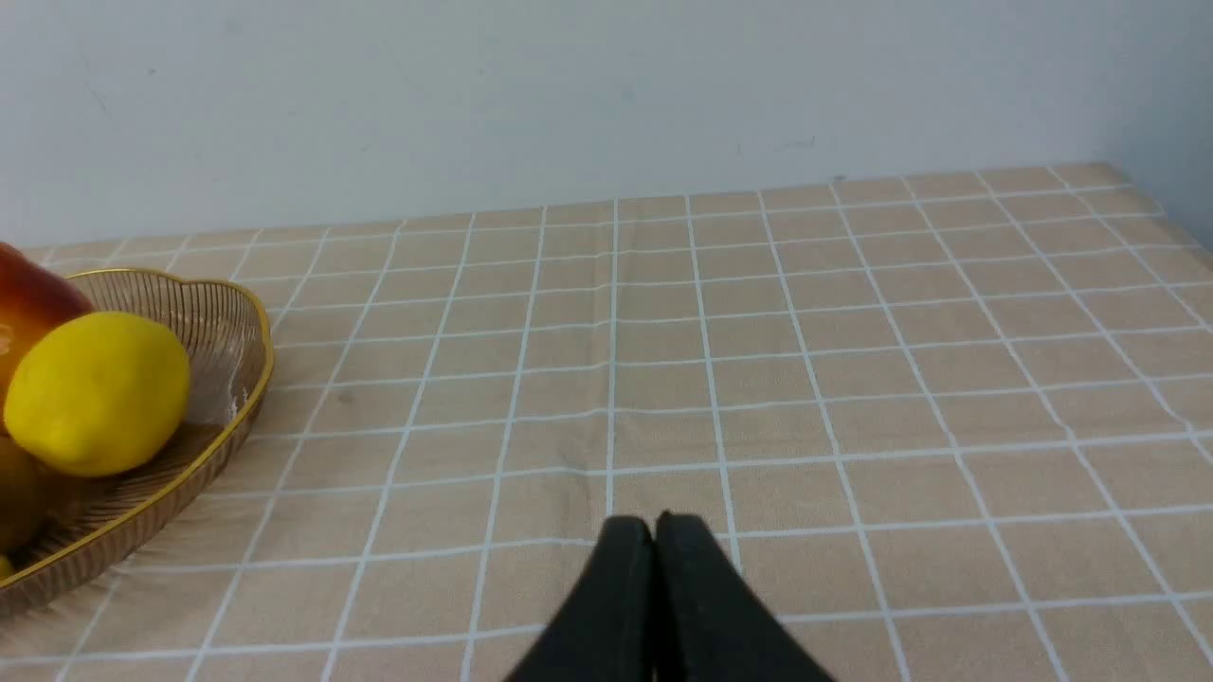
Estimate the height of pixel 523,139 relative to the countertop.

About 5.2 centimeters.

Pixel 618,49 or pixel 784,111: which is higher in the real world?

Pixel 618,49.

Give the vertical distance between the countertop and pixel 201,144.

About 6.6 centimeters.

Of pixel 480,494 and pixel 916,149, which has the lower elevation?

Pixel 480,494.

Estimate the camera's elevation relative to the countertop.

About 25.9 centimeters.

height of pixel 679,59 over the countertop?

About 9.6 centimeters.

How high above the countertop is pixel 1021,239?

About 0.0 centimeters.

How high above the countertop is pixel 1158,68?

About 6.4 centimeters.

